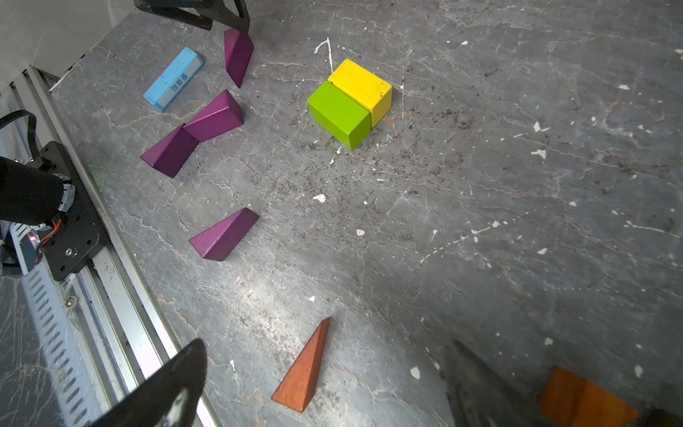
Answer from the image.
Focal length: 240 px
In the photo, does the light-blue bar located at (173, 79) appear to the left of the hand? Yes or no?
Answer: yes
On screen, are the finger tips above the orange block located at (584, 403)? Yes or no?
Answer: Yes.
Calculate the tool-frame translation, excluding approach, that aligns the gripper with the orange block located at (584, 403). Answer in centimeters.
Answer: Shift 14.8 centimeters to the right and 6.6 centimeters down.
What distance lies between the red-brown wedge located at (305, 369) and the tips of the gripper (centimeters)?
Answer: My estimate: 9.9 centimeters.
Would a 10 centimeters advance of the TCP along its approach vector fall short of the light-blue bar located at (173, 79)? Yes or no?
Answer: yes
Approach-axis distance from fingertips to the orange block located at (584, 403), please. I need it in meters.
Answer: 0.017 meters or so.
